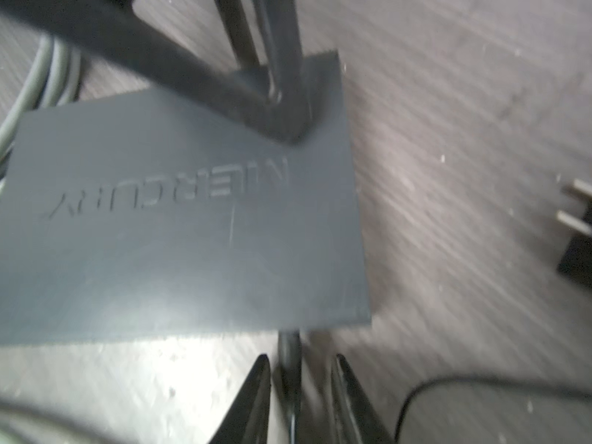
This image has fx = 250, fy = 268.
### Need depth of the plug at <288, 340> from the camera. Answer in mm.
97

### In this picture, how far from the camera is point <508, 394> (mm)?
86

### What distance is point <409, 90> from the camera at (mm)?
121

### How far is point <166, 143> located from the plug at <288, 340> (mm)?
96

### please estimate depth for point <377, 262>
Answer in mm.
105

